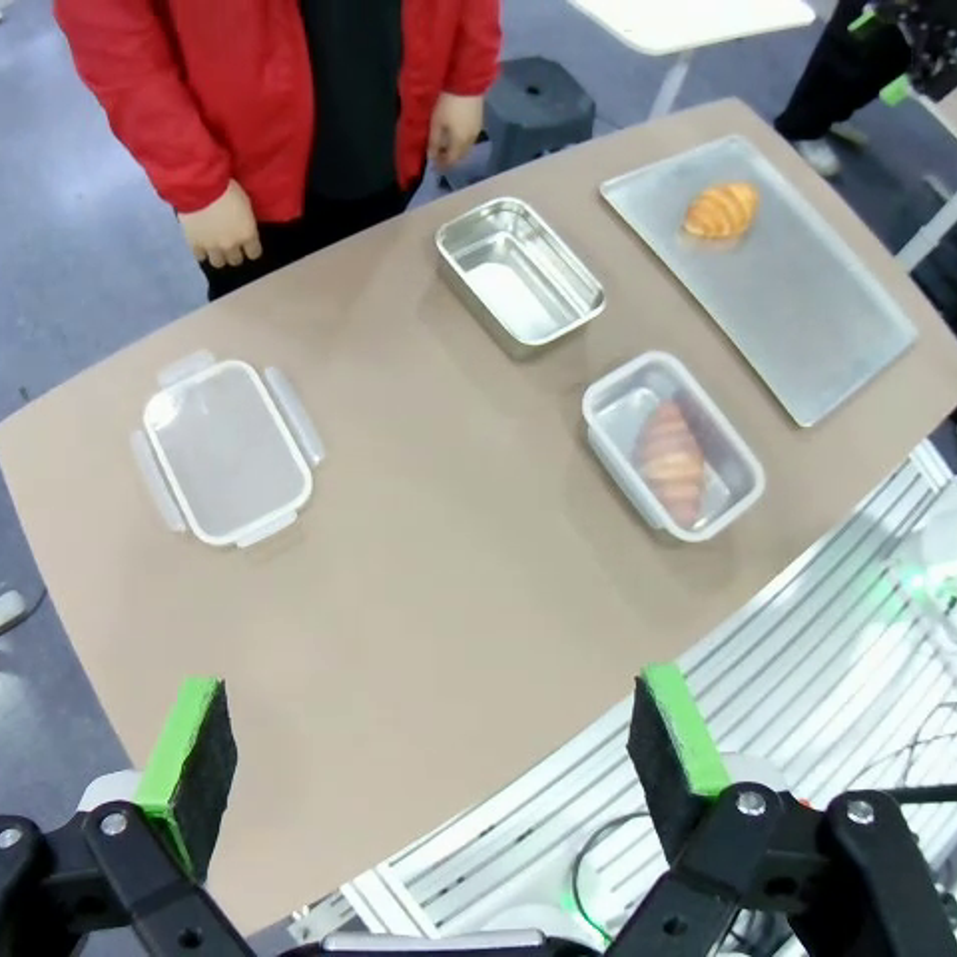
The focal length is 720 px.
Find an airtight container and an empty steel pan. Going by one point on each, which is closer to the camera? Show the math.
Airtight container: at (672, 441), depth ~ 72.7 cm
Empty steel pan: at (519, 268), depth ~ 82.8 cm
Compare the depths: 72.7 < 82.8
Answer: airtight container
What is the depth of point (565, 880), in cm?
72.1
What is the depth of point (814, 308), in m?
0.856
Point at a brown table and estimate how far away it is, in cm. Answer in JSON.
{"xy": [393, 599], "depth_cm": 68.4}
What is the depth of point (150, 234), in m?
1.880
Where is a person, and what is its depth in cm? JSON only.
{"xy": [274, 78], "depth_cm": 63.6}
